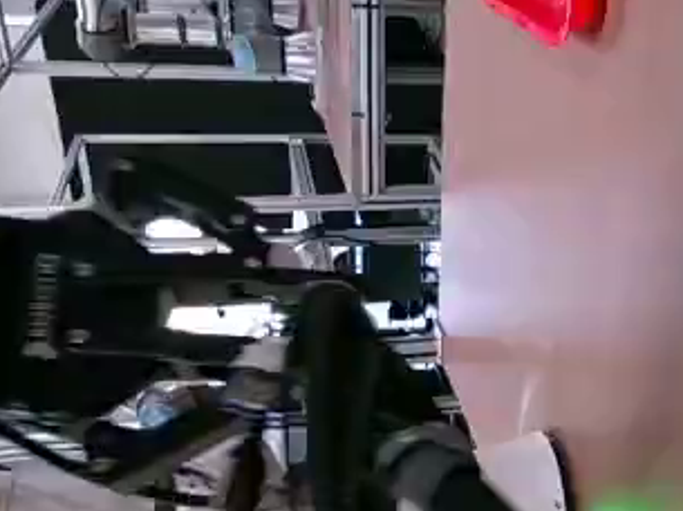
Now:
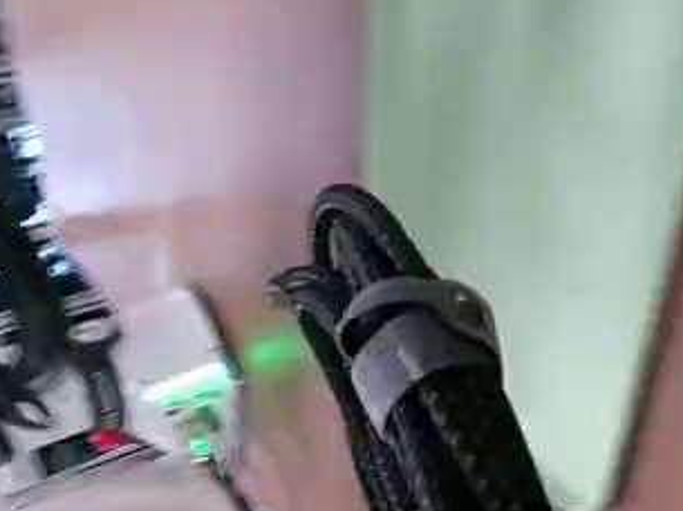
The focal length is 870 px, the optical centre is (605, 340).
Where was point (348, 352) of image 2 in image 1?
moved
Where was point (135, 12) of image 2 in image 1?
[559, 164]
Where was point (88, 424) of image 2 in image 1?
out of view
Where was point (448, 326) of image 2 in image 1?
moved
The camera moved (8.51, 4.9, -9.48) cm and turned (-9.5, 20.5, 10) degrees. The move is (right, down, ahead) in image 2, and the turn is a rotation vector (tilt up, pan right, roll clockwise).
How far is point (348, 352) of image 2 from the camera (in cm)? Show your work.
Match in image 1: it moved, so can't triangulate
Estimated depth ≈ 16.3 cm
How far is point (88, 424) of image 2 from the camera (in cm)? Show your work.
Match in image 1: out of view, so can't triangulate
Estimated depth ≈ 94.0 cm
